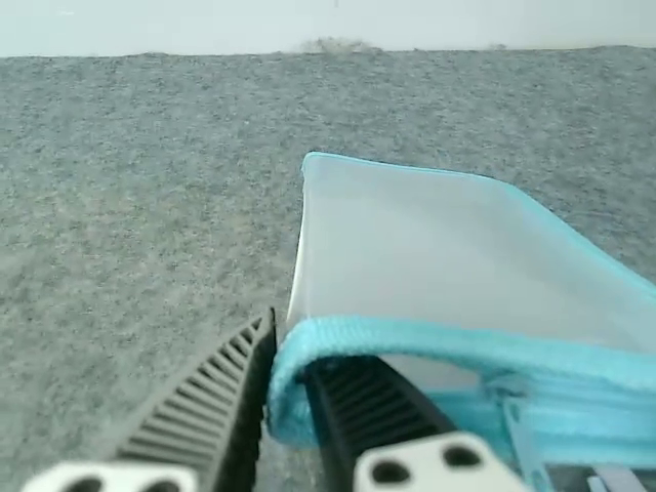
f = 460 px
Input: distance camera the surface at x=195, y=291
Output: About 0.244 m.
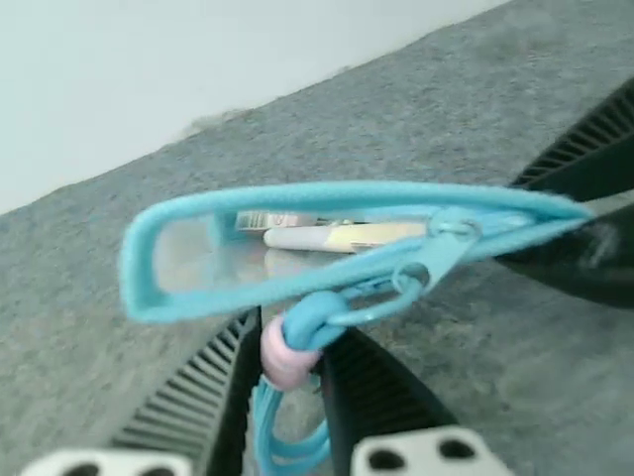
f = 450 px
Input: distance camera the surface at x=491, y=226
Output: About 0.122 m.
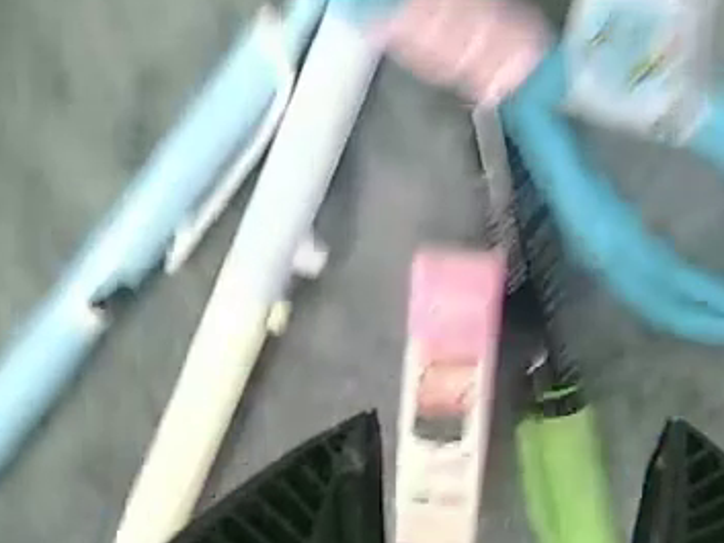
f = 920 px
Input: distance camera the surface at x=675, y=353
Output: About 0.184 m.
